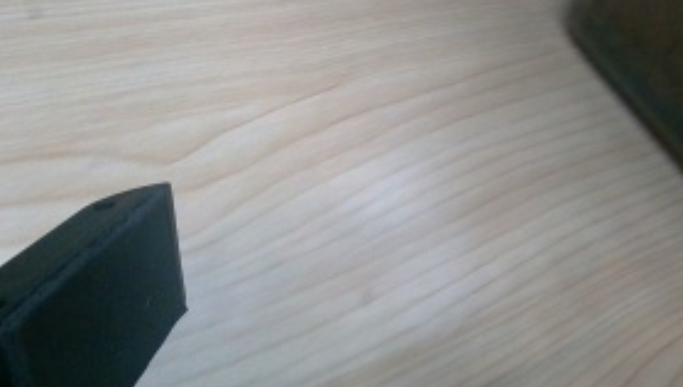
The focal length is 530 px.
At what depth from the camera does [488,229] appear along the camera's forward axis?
5.89 inches

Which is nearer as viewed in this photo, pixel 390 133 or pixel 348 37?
pixel 390 133

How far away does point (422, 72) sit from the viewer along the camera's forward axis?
0.183 metres

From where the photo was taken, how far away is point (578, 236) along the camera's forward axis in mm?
151

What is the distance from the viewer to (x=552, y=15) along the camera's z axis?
21.1 cm

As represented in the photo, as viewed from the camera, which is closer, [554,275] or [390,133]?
[554,275]

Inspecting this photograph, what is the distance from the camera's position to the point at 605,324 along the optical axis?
0.447ft

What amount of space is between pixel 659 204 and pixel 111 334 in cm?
15.9

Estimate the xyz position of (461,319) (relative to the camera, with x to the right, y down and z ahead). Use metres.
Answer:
(0.031, 0.032, 0.134)

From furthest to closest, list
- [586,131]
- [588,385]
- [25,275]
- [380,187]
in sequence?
[586,131] → [380,187] → [588,385] → [25,275]

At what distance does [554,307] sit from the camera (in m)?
0.138

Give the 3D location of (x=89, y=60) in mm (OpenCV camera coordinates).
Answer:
(-77, -41, 170)

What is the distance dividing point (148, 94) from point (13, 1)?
0.060m

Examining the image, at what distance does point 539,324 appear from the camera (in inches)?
5.31

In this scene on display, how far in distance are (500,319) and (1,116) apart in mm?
147

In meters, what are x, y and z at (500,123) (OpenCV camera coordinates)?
(0.054, -0.023, 0.174)

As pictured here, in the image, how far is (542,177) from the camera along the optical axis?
162 mm

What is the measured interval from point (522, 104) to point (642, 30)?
4.9 cm

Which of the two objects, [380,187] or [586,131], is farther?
[586,131]

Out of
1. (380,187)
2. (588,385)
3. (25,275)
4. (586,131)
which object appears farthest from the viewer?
(586,131)

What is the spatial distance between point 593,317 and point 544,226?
1.14 inches

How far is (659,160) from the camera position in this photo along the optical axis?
172mm

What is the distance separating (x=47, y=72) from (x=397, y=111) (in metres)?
0.106
